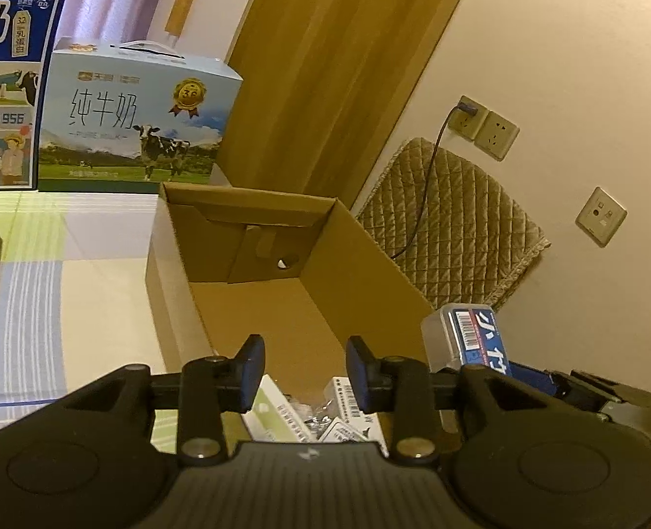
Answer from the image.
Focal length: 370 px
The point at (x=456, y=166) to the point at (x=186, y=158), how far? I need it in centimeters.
56.3 centimeters
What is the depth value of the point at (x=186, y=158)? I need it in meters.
0.496 meters
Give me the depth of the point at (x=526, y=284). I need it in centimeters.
70.6 centimeters
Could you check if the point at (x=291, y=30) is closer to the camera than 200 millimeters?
nope
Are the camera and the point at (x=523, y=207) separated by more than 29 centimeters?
yep
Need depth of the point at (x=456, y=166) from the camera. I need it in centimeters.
75.5 centimeters
